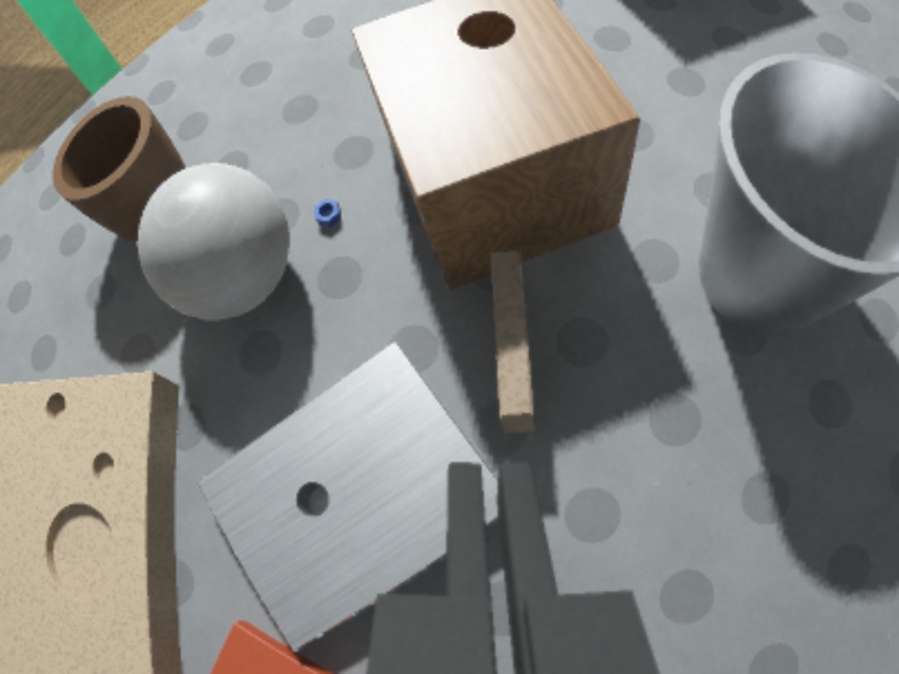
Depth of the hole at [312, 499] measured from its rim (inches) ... 0.5 in
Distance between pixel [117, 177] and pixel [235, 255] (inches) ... 2.6 in
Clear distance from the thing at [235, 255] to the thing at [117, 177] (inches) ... 0.5 in
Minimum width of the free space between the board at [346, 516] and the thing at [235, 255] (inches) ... 1.6 in
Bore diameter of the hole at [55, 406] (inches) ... 0.5 in
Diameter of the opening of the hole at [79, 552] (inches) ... 1.5 in
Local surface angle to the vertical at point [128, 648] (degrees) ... 90 degrees
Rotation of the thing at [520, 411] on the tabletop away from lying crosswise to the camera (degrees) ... 88 degrees
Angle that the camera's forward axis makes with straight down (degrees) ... 21 degrees
